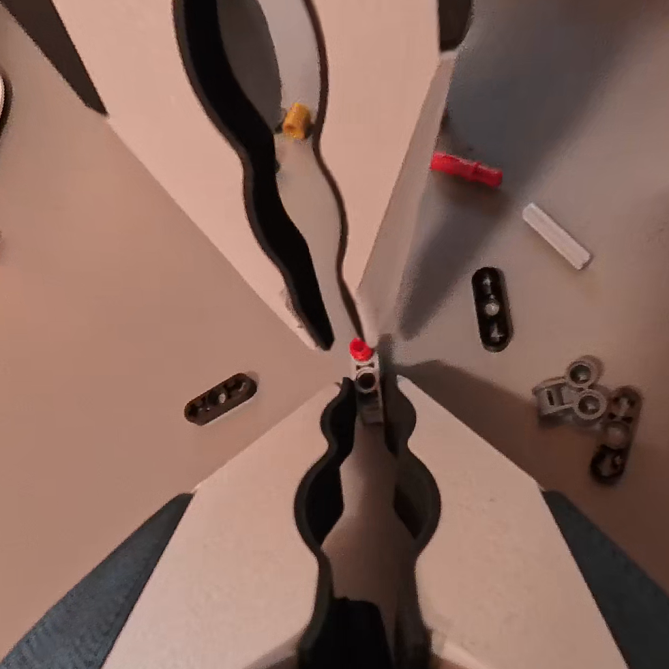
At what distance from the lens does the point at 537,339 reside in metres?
0.145

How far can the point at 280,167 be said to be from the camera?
7.76 inches

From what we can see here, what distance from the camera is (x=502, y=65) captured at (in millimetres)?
183

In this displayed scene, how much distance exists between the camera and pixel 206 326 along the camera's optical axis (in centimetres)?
18.3

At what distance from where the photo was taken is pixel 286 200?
0.191 metres

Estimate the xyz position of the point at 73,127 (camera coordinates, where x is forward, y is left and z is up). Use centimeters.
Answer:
(24.2, 10.0, 7.5)

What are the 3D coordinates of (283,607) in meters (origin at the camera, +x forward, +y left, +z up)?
(0.069, 0.007, -0.037)

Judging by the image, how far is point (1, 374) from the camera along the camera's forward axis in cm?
20.6

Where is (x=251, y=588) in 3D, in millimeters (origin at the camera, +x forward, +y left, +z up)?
(72, 12, -36)

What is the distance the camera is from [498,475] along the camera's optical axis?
93 mm

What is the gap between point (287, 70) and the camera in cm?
21.3

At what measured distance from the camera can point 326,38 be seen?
9.8 cm
